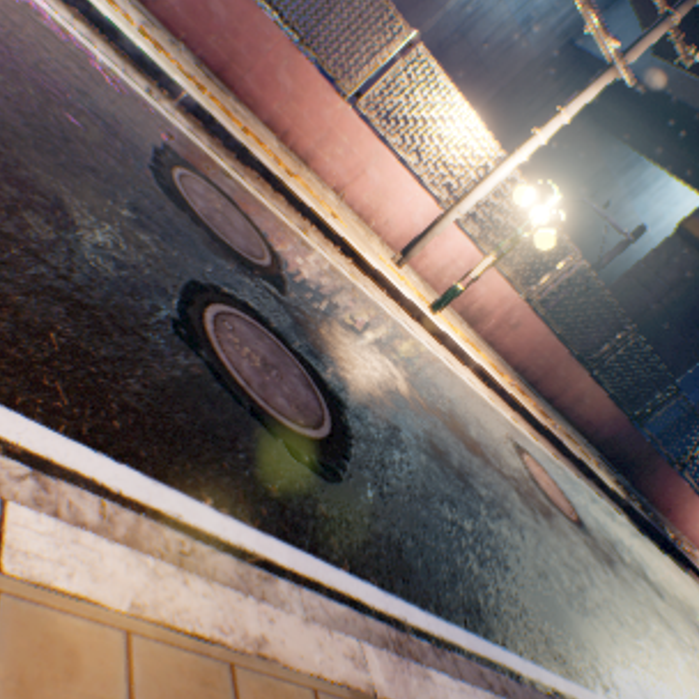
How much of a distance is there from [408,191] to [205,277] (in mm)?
6764

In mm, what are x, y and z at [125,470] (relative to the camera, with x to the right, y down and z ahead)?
(-786, 431, 2681)

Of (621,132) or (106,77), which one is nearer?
(106,77)

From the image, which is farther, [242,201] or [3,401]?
[242,201]

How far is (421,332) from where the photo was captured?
32.3 ft

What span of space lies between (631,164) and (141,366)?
25.5m

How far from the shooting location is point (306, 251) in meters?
7.71

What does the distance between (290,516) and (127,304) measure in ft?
4.20

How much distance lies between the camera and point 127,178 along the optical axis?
490 cm

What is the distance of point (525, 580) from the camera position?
561cm

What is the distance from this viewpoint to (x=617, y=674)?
579 centimetres

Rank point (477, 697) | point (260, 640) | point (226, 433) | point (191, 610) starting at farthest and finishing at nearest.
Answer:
point (226, 433) > point (477, 697) > point (260, 640) > point (191, 610)

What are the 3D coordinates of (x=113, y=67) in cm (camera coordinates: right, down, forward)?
(-205, -248, 667)

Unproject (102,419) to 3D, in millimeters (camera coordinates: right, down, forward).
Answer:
(-902, 261, 2792)

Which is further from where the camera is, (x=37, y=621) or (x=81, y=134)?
(x=81, y=134)

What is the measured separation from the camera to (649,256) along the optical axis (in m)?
16.9

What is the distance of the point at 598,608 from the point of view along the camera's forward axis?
22.6 feet

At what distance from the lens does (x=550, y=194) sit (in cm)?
2525

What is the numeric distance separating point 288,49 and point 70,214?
6.39m

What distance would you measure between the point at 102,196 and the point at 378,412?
2509mm

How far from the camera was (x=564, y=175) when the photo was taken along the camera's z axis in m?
25.0

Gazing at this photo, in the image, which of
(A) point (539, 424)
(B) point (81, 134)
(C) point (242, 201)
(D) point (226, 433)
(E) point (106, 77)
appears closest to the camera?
(D) point (226, 433)

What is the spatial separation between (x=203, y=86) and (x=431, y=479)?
5298 millimetres
